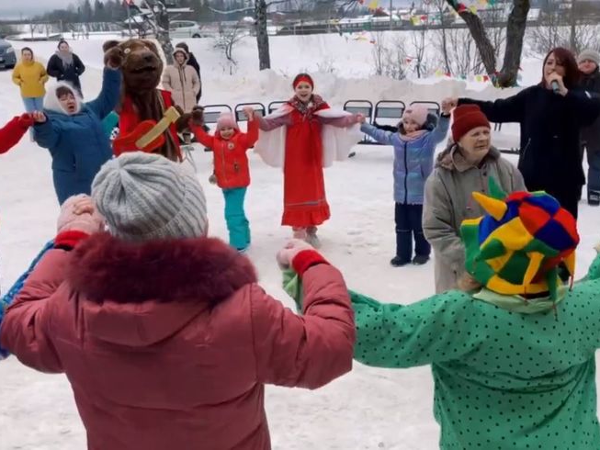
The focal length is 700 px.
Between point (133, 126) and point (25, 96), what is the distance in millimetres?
8703

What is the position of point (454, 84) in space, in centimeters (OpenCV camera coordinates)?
(341, -310, 1554)

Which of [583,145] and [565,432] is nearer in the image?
[565,432]

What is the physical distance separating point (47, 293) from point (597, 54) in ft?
23.0

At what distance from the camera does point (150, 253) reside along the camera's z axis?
1641mm

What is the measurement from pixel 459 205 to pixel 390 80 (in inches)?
528

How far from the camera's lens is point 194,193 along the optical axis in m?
1.73

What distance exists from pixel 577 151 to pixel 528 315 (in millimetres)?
3351

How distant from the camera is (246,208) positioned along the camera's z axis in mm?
7877

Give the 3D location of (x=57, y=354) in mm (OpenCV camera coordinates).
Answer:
(-637, 339, 1802)

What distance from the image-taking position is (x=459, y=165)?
372 cm

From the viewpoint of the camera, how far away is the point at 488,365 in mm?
2014

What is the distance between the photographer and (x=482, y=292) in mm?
2037

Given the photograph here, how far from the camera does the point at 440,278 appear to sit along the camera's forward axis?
13.1ft

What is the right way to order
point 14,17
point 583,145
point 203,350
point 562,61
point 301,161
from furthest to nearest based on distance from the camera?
point 14,17 → point 583,145 → point 301,161 → point 562,61 → point 203,350

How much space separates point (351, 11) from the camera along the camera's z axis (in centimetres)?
2338

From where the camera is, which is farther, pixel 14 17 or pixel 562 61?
pixel 14 17

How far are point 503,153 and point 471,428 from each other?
338 inches

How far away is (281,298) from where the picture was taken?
535 centimetres

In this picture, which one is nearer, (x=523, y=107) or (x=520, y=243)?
(x=520, y=243)

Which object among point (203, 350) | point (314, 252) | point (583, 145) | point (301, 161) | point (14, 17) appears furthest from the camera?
point (14, 17)

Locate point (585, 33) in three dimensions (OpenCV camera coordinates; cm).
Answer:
(854, -573, 2113)

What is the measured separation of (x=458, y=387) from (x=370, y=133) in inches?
162
